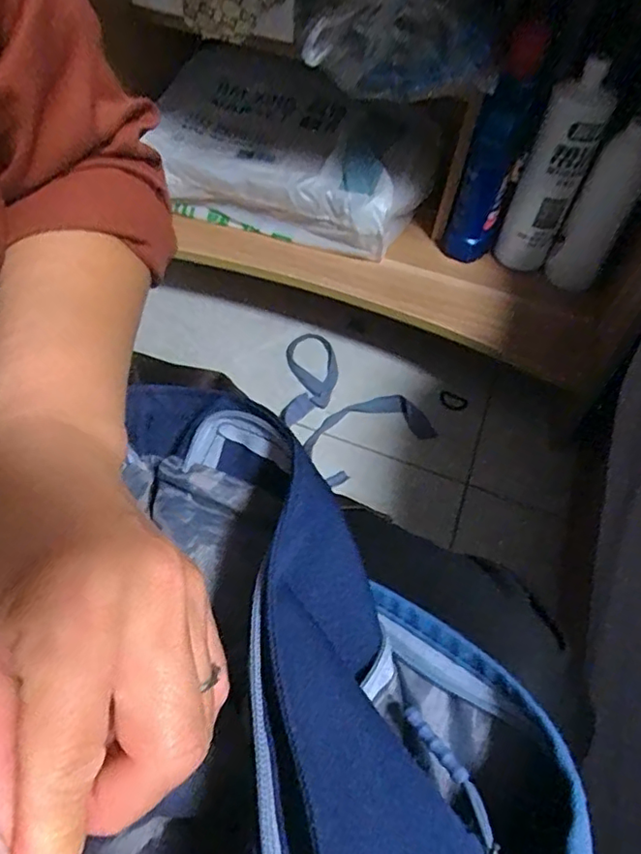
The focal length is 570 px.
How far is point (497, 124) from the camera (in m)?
0.67
